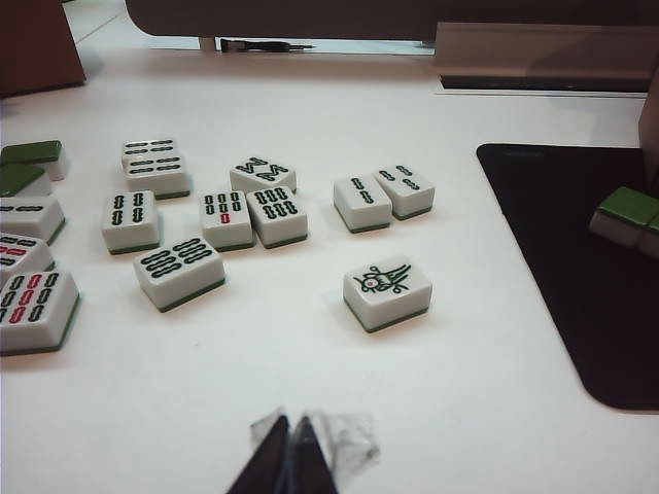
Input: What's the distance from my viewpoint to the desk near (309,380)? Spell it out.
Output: Twenty-four centimetres
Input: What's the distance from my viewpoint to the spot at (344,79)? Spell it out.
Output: Sixty centimetres
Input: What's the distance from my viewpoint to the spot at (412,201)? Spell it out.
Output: Thirty-five centimetres
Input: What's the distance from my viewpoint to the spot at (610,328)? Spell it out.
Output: Twenty-seven centimetres
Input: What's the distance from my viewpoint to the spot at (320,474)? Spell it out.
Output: Eight centimetres
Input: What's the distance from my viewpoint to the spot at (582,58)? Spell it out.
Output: Sixty-five centimetres
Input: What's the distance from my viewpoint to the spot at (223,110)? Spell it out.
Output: Fifty-two centimetres
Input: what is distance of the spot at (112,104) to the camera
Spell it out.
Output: Fifty-three centimetres
